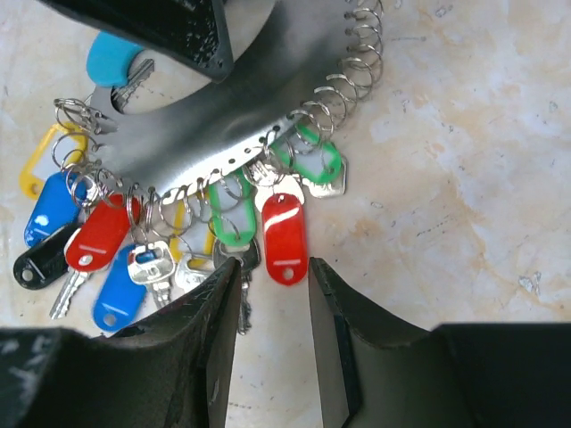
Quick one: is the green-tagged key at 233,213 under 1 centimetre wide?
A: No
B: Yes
A
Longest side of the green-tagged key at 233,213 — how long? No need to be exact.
4 centimetres.
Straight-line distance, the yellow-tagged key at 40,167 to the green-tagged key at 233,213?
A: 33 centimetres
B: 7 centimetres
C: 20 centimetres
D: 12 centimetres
D
